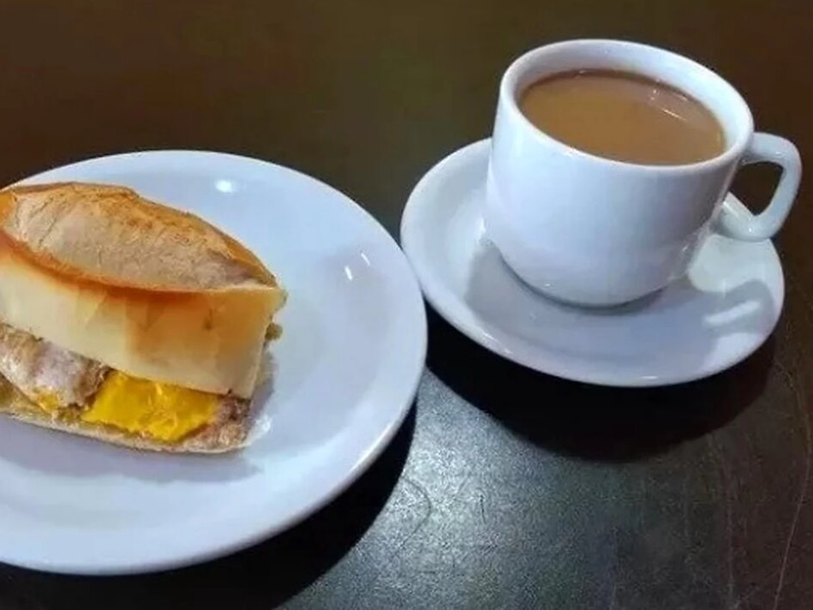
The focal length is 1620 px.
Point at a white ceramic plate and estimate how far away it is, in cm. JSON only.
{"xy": [135, 489], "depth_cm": 50.2}
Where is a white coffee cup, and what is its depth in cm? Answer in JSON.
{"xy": [612, 199], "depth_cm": 53.1}
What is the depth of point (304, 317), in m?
0.565
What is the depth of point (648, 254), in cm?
54.7
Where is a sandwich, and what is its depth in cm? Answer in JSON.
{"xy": [104, 318], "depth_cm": 51.1}
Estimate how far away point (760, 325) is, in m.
0.565
